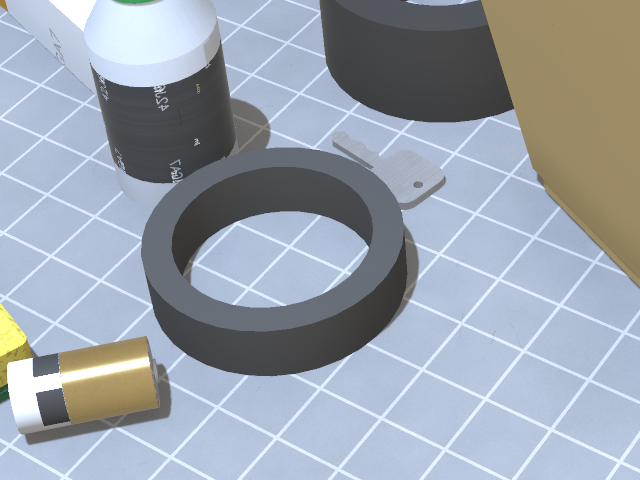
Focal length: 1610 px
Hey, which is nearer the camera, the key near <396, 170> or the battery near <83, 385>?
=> the battery
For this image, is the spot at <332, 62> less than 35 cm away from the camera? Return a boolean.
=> false
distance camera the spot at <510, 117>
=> around 67.6 cm
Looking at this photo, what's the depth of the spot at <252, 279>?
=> around 62.0 cm
